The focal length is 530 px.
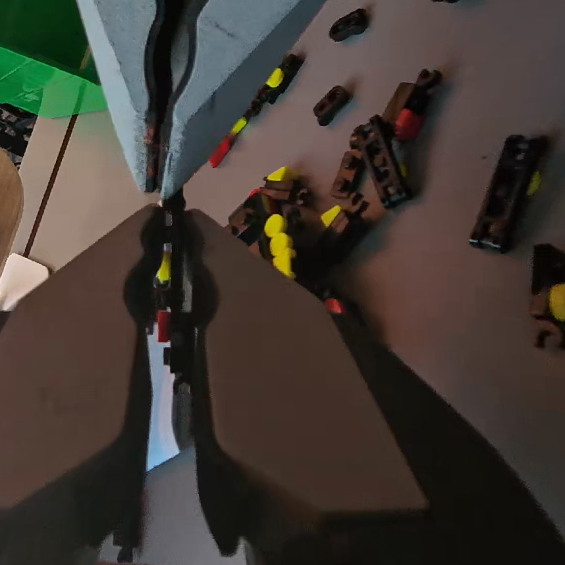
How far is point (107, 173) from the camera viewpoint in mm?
358

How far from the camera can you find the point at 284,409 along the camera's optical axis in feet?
0.260

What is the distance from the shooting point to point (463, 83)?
0.166 m

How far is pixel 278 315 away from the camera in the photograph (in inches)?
3.80

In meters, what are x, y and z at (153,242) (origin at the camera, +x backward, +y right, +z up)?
(-0.115, -0.030, 0.009)

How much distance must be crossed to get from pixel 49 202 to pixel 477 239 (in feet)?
1.326

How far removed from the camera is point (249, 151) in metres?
0.236

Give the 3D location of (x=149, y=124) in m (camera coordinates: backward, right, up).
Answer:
(-0.114, -0.031, 0.036)

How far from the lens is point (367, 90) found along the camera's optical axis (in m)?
0.194

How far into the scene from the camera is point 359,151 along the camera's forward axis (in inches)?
7.16

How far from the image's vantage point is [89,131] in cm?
42.1

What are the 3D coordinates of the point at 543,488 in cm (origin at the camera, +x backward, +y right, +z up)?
(-12.2, 5.0, -4.1)

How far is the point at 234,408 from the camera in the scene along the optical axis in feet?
0.255
